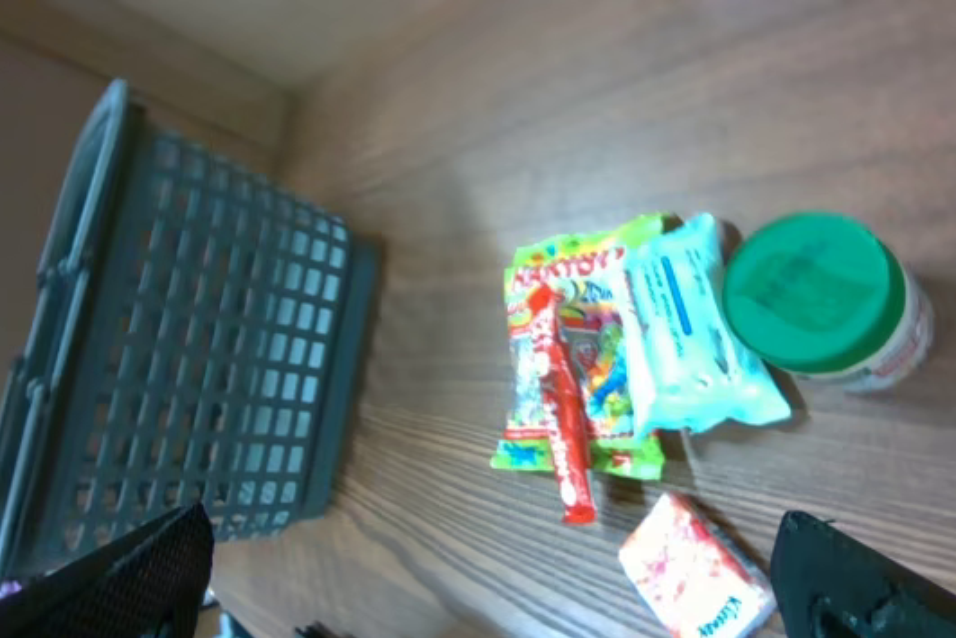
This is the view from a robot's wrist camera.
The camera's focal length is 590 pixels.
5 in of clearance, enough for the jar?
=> Yes
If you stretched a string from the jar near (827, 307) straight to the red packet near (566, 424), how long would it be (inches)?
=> 6.9
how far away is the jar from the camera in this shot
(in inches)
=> 9.1
